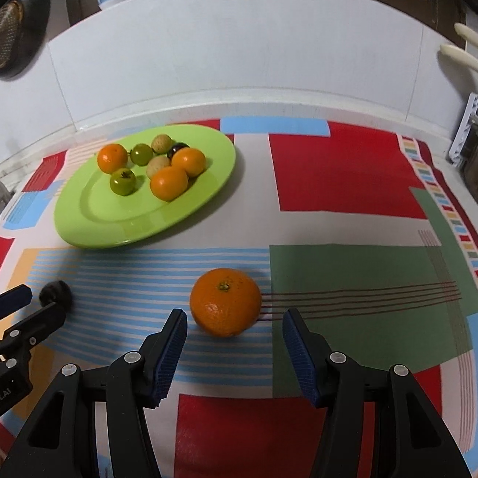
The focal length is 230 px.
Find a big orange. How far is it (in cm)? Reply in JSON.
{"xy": [226, 298], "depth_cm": 11.6}
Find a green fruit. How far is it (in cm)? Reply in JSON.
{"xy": [124, 178], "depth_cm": 20.1}
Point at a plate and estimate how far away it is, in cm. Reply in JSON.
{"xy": [91, 218], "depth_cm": 19.8}
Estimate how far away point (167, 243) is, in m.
0.180
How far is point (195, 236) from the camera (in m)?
0.183
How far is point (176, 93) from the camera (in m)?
0.268
